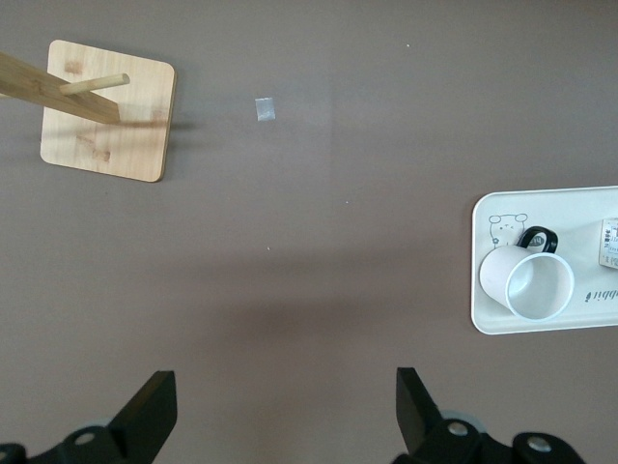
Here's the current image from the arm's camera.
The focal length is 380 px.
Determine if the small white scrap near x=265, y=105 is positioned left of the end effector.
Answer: Yes.
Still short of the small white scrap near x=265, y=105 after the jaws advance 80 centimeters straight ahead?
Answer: No.
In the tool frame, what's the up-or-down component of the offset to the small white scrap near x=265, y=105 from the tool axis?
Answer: Nudge it 21.0 centimeters up.
